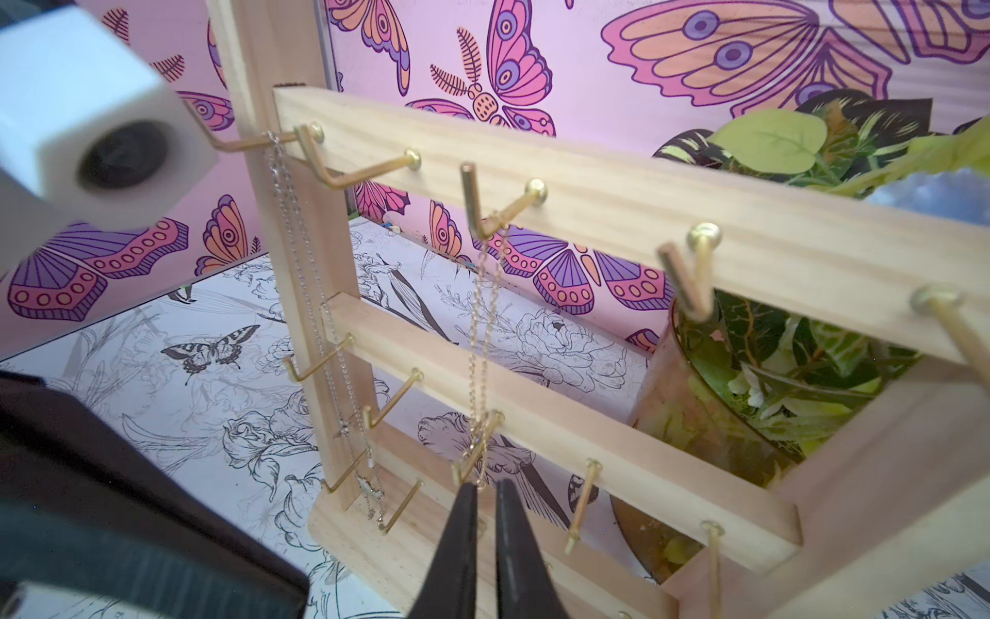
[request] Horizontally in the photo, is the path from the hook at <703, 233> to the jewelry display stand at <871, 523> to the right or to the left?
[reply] right
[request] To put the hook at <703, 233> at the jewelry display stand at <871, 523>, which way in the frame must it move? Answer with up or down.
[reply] down
